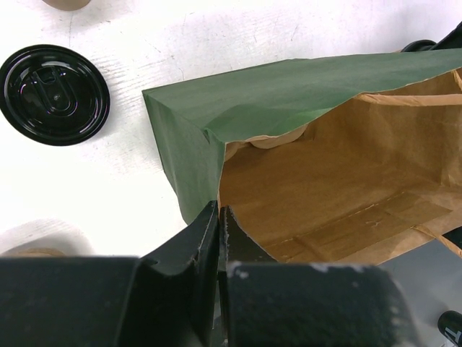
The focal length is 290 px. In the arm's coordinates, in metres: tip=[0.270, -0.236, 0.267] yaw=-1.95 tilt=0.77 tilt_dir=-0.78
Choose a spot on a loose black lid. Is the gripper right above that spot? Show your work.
Loose black lid: pixel (54, 95)
Where the gripper would land: (201, 193)
Error right in the image ~ -0.107 m
Error up in the image ~ 0.069 m
Image right, in the arm's axes = (cos(yaw), sin(yaw)) = (cos(-1.95), sin(-1.95)) = (-0.370, -0.929)
Image up, in the arm's axes = (-sin(yaw), cos(yaw)) = (0.929, -0.370)
Move = error right * image right + error up * image up = -0.107 * (-0.370, -0.929) + 0.069 * (0.929, -0.370) = (0.104, 0.074) m
Goal = tip + move = (0.270, -0.236) + (0.104, 0.074) = (0.374, -0.162) m
Length of the move = sqrt(0.104**2 + 0.074**2) = 0.128 m
Lined up (within 0.02 m)? 0.128 >= 0.02, so no
